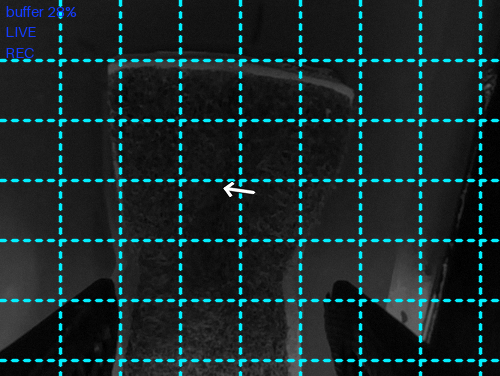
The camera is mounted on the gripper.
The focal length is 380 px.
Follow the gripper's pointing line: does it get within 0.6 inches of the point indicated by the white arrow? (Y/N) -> N
